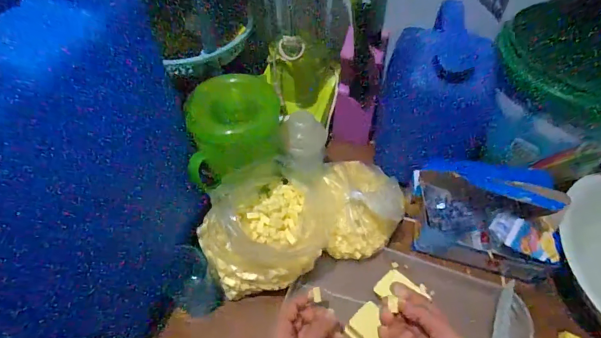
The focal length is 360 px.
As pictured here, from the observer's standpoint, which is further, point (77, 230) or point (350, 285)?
point (350, 285)

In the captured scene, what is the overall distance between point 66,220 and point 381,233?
398 millimetres

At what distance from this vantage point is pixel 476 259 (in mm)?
505

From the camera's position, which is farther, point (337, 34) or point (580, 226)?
point (580, 226)

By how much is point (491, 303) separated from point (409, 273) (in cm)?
11.0

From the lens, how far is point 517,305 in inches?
19.06

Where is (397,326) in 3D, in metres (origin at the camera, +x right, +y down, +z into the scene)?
(0.109, 0.177, 0.410)

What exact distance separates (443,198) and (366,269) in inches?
6.10

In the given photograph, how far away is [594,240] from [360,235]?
21.67 inches

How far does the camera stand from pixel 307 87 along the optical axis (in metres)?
0.655

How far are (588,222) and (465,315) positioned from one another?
0.455m

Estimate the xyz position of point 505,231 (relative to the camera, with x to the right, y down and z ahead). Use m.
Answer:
(0.273, 0.083, 0.483)

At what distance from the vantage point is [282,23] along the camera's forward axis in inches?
24.13

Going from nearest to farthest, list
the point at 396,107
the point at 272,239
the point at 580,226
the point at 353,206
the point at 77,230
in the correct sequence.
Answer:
the point at 77,230 → the point at 272,239 → the point at 353,206 → the point at 396,107 → the point at 580,226

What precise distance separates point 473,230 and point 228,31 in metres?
0.477

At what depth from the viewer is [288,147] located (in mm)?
544

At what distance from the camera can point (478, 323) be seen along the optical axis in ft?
1.571

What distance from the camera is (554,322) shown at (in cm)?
47.3

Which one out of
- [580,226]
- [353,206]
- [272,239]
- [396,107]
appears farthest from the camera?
[580,226]

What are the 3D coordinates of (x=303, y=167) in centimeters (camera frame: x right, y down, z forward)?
(0.5, -0.3, 54.6)

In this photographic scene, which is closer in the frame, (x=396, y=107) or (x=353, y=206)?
(x=353, y=206)

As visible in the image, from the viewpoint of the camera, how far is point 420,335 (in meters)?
0.403

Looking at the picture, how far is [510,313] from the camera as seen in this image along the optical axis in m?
0.481
